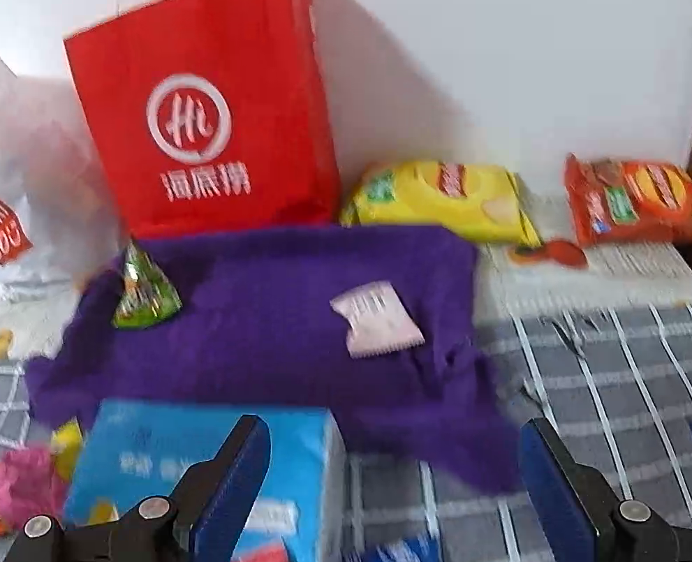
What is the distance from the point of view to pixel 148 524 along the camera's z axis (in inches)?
2.56

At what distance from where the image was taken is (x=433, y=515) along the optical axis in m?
0.21

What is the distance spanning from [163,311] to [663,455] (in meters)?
0.41

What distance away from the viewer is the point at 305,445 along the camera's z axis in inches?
7.97

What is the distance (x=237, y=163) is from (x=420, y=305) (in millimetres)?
205

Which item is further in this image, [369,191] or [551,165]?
[551,165]

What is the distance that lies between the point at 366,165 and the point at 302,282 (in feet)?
0.58

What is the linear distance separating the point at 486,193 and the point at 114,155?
37.5cm

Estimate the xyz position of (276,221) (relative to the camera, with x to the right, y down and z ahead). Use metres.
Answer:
(-0.066, -0.056, 0.405)

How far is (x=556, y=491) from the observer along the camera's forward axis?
0.246ft

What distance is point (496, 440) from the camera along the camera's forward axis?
224mm

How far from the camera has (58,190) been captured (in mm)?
382

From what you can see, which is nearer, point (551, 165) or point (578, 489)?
point (578, 489)

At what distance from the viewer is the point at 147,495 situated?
0.19 m

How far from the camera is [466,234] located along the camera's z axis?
1.296 ft

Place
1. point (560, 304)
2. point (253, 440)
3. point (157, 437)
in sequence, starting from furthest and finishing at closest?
1. point (560, 304)
2. point (157, 437)
3. point (253, 440)

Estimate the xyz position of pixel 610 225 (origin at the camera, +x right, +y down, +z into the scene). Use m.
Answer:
(0.268, -0.061, 0.380)

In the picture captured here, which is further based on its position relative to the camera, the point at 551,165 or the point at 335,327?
the point at 551,165

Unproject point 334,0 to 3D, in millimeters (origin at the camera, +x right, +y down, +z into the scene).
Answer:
(-19, -282, 368)

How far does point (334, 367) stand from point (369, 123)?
0.918 feet

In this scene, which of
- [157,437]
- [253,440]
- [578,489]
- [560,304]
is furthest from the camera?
[560,304]

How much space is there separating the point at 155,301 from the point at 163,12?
0.25 meters

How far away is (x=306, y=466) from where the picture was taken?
0.19 m
